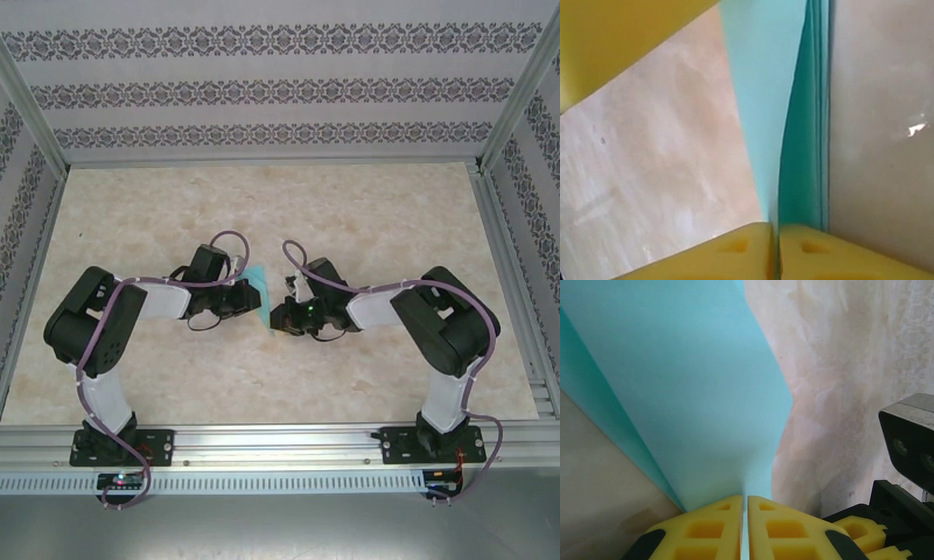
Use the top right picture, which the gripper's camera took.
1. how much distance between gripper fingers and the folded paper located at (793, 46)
4 centimetres
